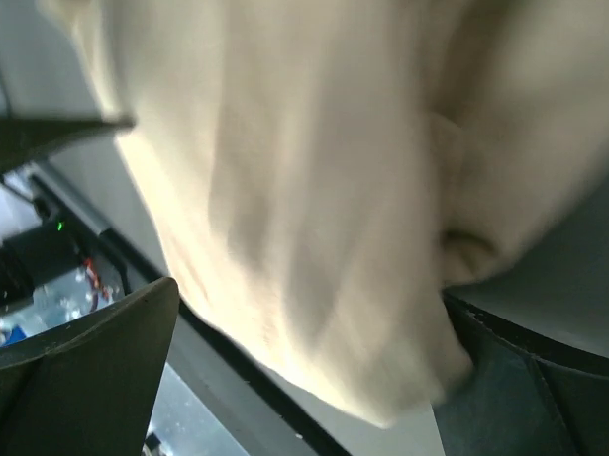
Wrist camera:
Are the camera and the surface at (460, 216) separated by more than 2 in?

Yes.

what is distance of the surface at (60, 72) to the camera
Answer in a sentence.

The surface at (60, 72) appears at a camera distance of 11.1 in.

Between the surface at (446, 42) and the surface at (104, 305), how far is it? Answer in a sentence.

The real-world distance between the surface at (104, 305) and the surface at (446, 42) is approximately 19.5 in.

